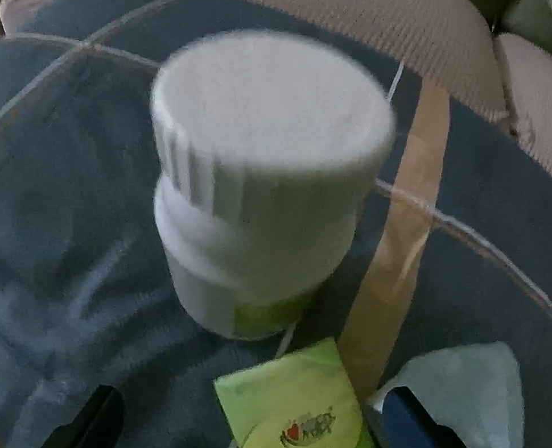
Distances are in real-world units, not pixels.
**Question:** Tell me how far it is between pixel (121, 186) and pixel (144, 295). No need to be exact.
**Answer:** 5 centimetres

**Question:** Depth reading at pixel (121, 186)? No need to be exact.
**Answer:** 15 centimetres

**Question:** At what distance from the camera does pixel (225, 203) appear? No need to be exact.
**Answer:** 6 centimetres

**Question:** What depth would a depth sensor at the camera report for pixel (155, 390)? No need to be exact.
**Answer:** 12 centimetres

